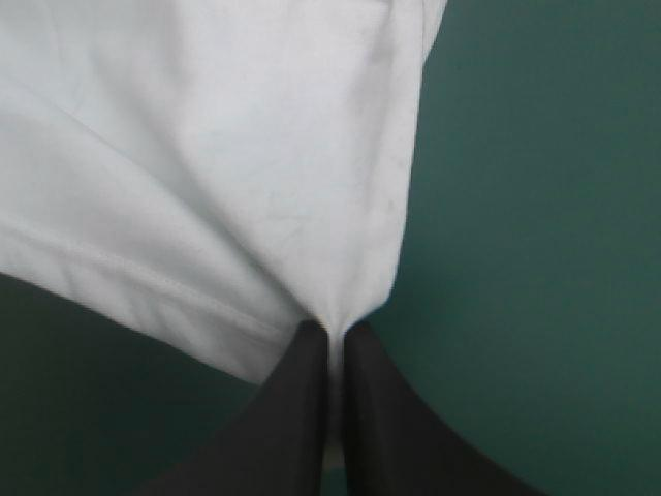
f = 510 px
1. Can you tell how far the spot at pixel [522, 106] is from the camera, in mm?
217
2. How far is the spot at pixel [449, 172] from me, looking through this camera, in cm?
22.0
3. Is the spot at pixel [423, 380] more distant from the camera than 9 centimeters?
yep
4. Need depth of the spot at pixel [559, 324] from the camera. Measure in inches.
8.5
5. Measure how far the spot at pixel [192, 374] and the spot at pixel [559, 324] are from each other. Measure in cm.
16.0
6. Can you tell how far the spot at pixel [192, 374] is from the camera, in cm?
22.7
